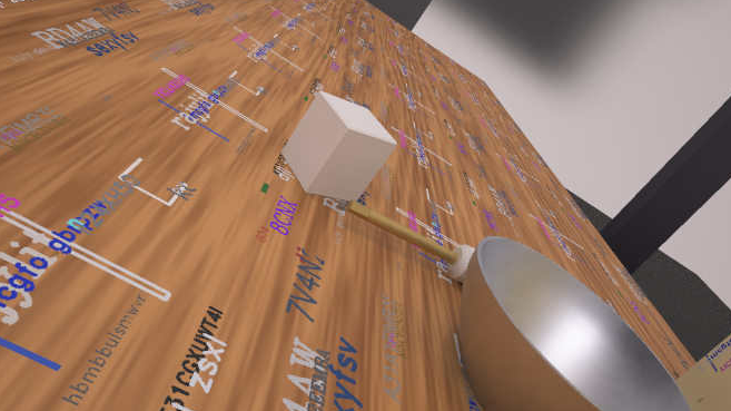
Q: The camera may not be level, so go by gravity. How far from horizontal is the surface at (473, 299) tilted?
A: roughly 70°
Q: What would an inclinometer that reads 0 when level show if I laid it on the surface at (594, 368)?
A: roughly 57°
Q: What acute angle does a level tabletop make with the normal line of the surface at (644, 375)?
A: roughly 19°
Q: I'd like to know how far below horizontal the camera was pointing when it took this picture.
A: roughly 23°
